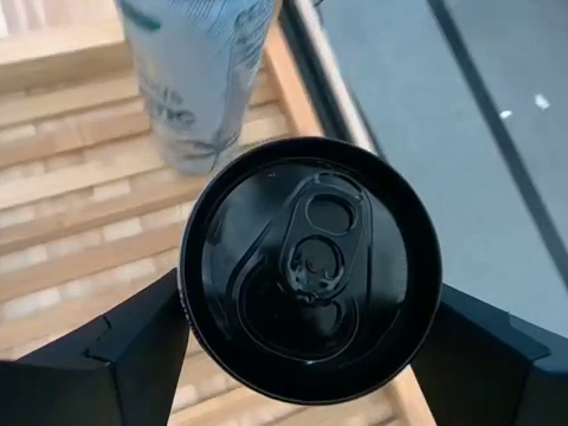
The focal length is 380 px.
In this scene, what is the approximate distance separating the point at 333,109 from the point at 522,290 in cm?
121.4

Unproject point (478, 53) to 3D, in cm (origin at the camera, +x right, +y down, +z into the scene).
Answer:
(68.1, -55.8, 139.3)

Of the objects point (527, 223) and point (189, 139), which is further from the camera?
point (527, 223)

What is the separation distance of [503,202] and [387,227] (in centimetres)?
136.6

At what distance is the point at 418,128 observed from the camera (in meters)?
1.263

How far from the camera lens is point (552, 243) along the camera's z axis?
1291mm

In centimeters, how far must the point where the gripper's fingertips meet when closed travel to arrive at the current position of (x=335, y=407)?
16.8

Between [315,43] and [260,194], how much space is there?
0.240m

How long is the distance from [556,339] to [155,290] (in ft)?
0.257

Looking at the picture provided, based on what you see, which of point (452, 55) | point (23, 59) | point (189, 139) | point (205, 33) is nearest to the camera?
point (205, 33)

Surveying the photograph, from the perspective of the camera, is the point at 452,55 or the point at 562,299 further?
the point at 452,55

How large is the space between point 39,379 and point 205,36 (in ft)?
0.363

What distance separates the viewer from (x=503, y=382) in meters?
0.066

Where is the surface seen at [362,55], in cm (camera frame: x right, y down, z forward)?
(25.5, -51.5, 127.8)

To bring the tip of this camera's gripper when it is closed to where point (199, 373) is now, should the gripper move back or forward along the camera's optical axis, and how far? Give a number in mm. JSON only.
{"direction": "forward", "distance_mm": 118}

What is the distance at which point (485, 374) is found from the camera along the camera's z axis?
7.0 cm

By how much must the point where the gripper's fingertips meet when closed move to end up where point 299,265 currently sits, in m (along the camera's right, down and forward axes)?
(0.000, -0.008, -0.025)

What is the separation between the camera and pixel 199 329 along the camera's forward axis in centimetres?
8.3

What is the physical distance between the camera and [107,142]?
248 millimetres

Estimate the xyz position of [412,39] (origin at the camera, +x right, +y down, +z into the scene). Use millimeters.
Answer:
(435, -590, 1341)

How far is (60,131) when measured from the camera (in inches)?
9.54

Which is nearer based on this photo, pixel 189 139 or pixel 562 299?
pixel 189 139

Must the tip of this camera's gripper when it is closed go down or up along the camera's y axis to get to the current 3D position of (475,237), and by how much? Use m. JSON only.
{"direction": "down", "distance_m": 0.056}

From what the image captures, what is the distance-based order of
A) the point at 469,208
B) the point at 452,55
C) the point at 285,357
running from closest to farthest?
the point at 285,357 → the point at 469,208 → the point at 452,55

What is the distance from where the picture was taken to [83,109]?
0.814 ft

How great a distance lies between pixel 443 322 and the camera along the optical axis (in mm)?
83
